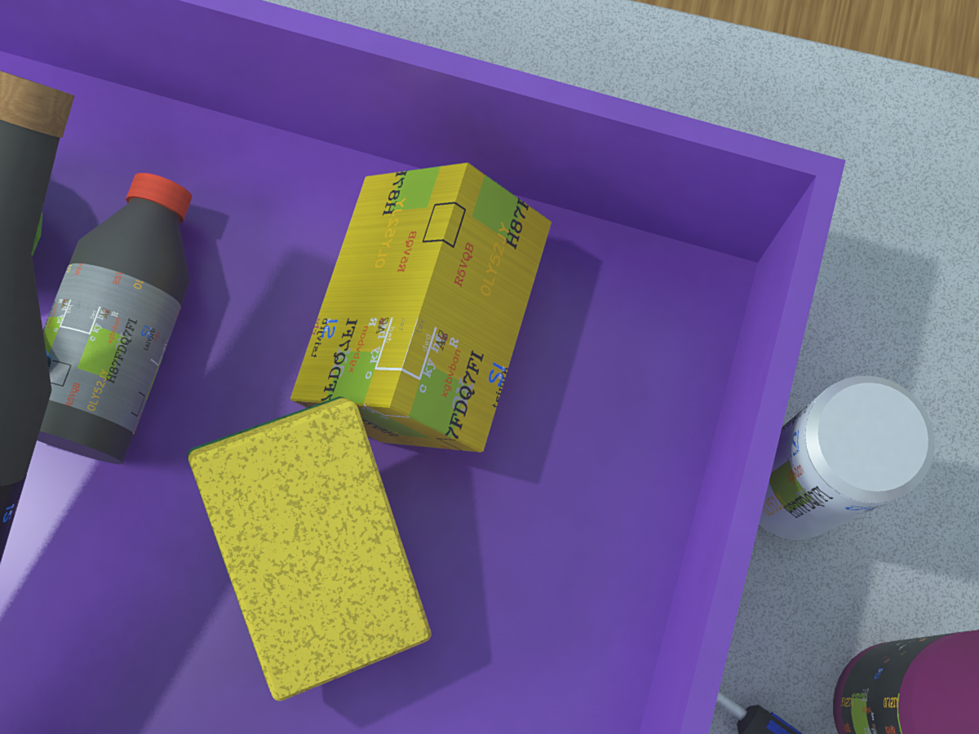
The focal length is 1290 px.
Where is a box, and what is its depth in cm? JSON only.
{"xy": [425, 306], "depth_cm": 57.4}
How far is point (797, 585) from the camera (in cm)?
64.2
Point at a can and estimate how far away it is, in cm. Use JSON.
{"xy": [846, 457], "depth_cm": 52.2}
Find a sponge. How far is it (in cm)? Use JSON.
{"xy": [310, 546], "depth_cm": 55.8}
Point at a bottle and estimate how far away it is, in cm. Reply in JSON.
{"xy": [115, 321], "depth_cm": 60.9}
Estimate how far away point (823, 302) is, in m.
0.68
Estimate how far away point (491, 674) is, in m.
0.63
